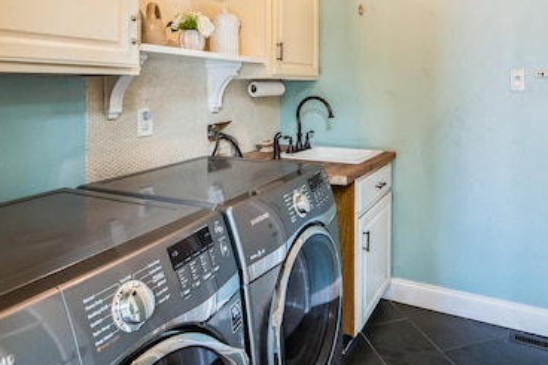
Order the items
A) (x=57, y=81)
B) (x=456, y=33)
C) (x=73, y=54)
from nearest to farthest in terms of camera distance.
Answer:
(x=73, y=54) < (x=57, y=81) < (x=456, y=33)

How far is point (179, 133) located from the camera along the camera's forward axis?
2.12 metres

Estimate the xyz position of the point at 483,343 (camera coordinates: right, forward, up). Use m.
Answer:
(1.11, 2.25, -0.84)

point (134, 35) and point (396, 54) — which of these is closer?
point (134, 35)

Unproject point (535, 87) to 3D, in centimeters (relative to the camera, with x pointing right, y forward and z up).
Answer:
(137, 217, 50)

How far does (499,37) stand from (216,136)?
5.27ft

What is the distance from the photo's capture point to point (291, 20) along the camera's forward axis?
2393mm

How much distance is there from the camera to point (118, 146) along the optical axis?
5.93ft

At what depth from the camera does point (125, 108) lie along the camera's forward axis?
72.3 inches

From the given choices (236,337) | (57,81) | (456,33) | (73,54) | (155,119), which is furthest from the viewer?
(456,33)

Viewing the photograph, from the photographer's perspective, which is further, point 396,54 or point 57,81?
point 396,54

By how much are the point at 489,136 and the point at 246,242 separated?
1789mm

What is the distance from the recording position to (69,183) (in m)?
1.61

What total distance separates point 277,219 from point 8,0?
2.89 feet

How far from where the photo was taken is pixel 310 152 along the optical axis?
106 inches

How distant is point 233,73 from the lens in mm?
2208

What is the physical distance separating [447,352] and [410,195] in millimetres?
893

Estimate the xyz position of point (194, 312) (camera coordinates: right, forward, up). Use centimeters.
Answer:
(-16, 92, -27)

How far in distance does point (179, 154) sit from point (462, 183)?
158 centimetres

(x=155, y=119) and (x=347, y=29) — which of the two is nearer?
(x=155, y=119)

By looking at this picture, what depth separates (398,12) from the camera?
2513mm

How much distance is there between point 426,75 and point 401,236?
98cm

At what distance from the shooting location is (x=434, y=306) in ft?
8.50
